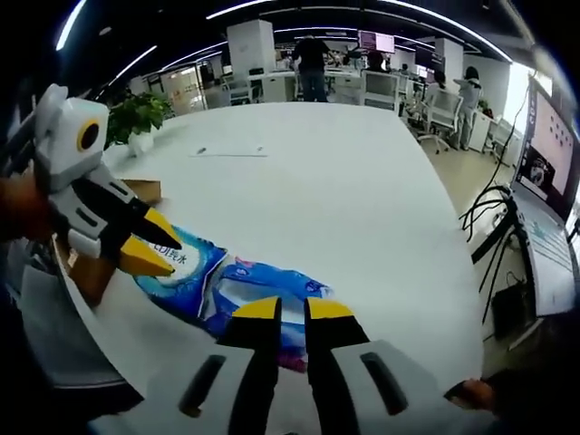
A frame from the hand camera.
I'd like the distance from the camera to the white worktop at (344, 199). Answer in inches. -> 13.3 in.
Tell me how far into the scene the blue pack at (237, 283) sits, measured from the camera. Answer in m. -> 0.185 m.
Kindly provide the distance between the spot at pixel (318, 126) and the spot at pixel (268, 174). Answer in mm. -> 320 mm.
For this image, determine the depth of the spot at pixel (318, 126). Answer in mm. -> 603 mm.
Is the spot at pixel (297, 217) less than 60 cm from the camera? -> Yep.
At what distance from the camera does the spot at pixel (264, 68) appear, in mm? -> 4048 mm.
